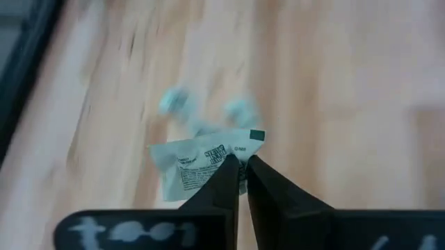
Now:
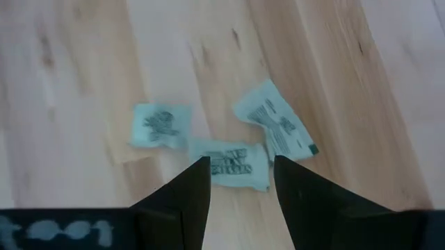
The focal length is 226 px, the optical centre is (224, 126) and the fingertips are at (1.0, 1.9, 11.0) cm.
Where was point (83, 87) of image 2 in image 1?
[142, 71]
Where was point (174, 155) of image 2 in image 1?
[178, 123]
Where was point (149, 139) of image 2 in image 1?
[167, 110]
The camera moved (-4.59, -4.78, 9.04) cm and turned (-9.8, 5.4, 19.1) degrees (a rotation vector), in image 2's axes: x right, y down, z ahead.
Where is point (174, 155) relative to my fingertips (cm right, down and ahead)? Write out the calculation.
Match in image 1: (178, 123)
Lens distortion: small
With the camera's turn undone = (178, 123) rotated by (9.8, -5.4, -19.1) degrees = (150, 104)
Disparity in y = 104 − 155 = -51 px
Pixels from centre = 104 − 126 = -22 px
Depth = (focal length × move down − pixels from centre × move ahead) ÷ disparity = (226 × (-4.78) − (-22) × 9.04) ÷ (-51) = (-1080.28 − (-198.88)) ÷ (-51) = -881.4 ÷ (-51) = 17.3 cm
Right of the camera = (x − centre x) × depth ÷ focal length = (174 − 224) × 17.3 ÷ 226 = -3.8 cm
Down from the camera = (y − centre y) × depth ÷ focal length = (155 − 126) × 17.3 ÷ 226 = 2.2 cm
From the fingertips = (right, down, depth) − fingertips = (-3.8, 2.2, 17.3) − (1.0, 1.9, 11.0) = (-4.8, 0.3, 6.3) cm
Is that point where the fingertips would close? no
